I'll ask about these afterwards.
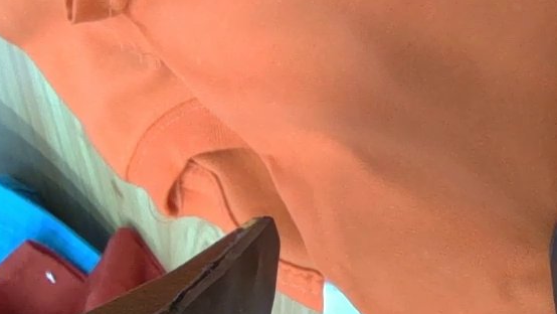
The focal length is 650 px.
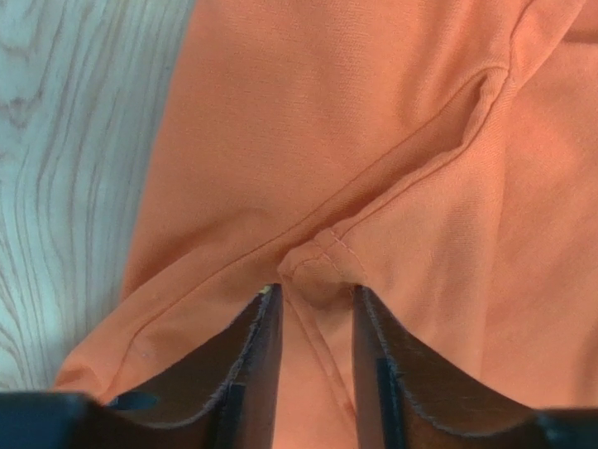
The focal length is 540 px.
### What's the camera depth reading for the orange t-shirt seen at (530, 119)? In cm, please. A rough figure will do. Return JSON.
{"answer_cm": 15}

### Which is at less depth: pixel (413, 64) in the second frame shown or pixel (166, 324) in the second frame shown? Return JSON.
{"answer": "pixel (413, 64) in the second frame shown"}

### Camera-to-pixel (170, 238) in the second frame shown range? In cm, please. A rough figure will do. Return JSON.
{"answer_cm": 16}

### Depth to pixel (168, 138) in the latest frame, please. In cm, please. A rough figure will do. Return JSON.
{"answer_cm": 15}

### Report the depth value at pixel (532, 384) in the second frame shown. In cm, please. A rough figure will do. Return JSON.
{"answer_cm": 18}

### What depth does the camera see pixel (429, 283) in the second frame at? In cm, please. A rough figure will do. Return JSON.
{"answer_cm": 16}

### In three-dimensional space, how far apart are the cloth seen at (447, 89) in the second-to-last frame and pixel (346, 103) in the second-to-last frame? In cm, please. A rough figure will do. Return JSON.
{"answer_cm": 3}

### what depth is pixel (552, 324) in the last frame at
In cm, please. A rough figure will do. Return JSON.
{"answer_cm": 17}

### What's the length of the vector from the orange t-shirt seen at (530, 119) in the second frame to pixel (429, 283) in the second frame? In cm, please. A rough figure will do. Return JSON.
{"answer_cm": 5}

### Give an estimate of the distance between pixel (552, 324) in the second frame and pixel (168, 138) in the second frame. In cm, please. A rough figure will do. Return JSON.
{"answer_cm": 13}

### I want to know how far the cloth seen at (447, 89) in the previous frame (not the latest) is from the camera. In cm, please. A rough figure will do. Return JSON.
{"answer_cm": 14}

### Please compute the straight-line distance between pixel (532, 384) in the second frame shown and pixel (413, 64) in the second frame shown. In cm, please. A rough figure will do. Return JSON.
{"answer_cm": 12}

